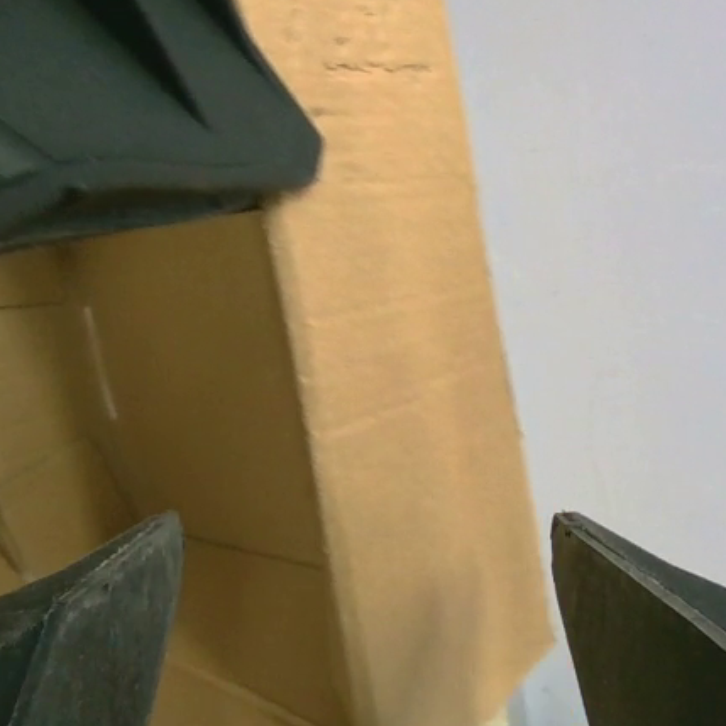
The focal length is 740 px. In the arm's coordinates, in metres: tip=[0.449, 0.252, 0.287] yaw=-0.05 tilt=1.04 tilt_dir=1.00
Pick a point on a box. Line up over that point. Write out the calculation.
Box: at (2, 430)
Going straight down, the gripper lands at: (330, 497)
Offset right in the picture ≈ -0.003 m
Offset up in the picture ≈ 0.006 m
Picture right, in the arm's axes = (cos(yaw), sin(yaw)) = (cos(-0.05), sin(-0.05)) = (0.999, -0.050)
Picture up, in the arm's axes = (-sin(yaw), cos(yaw)) = (0.050, 0.999)
Move = offset right · picture right + offset up · picture up = -0.003 · (0.999, -0.050) + 0.006 · (0.050, 0.999) = (-0.003, 0.006) m
Goal = tip + move = (0.449, 0.252) + (-0.003, 0.006) = (0.446, 0.258) m
Length of the move = √((-0.003)² + 0.006²) = 0.007 m
Lined up to begin with (within 0.02 m)? 0.007 < 0.02, so yes
